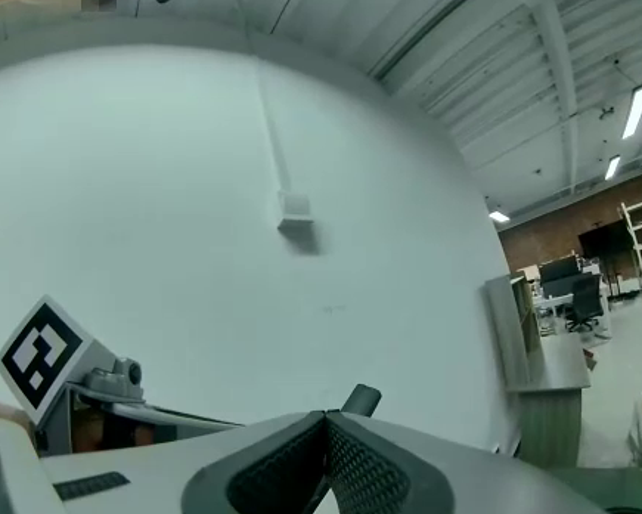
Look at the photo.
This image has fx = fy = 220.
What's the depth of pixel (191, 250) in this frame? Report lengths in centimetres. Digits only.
42.4

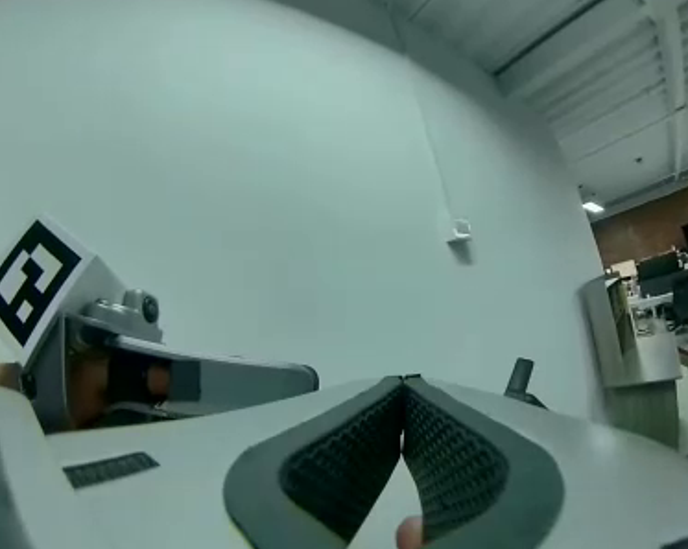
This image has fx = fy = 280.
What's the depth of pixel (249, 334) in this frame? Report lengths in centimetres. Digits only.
50.8

